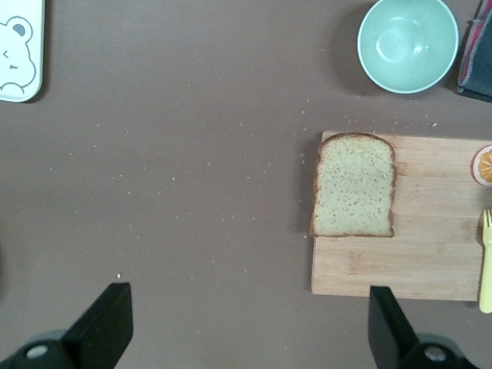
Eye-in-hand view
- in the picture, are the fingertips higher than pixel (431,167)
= no
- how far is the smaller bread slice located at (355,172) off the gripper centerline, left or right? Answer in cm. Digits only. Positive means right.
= 11.3
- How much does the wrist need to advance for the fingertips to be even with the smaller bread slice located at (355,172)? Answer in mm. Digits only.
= 366
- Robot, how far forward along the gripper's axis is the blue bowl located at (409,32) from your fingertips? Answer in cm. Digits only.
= 36.3
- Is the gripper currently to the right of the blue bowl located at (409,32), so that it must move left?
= no
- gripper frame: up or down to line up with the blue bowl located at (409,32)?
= up
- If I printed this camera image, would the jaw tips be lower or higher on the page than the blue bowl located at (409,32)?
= lower
